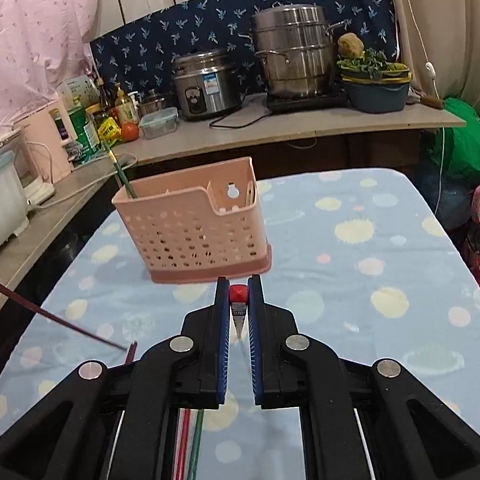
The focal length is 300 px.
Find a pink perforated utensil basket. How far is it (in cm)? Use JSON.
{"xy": [194, 223], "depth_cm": 36.0}
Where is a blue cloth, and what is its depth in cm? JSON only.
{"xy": [370, 277], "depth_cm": 34.1}
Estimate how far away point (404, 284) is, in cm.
31.5
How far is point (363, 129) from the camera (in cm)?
73.7
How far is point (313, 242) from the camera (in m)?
0.426
